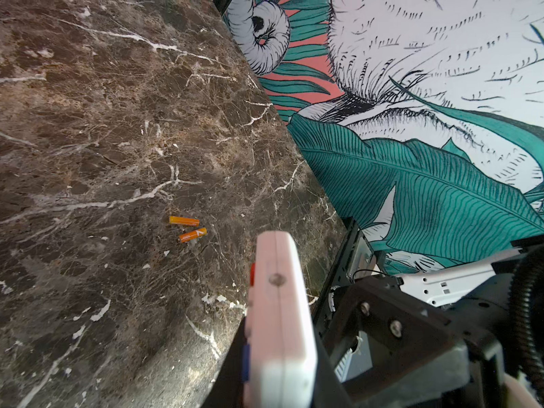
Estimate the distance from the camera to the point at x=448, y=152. 55.1 centimeters
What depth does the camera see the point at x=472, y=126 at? 50.9 centimeters
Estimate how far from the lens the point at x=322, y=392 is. 6.1 centimeters
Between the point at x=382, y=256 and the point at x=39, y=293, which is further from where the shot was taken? the point at x=382, y=256
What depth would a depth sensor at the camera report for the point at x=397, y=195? 65.2 centimeters
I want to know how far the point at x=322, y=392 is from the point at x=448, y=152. 66.5 centimeters
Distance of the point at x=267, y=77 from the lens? 69.7 centimeters
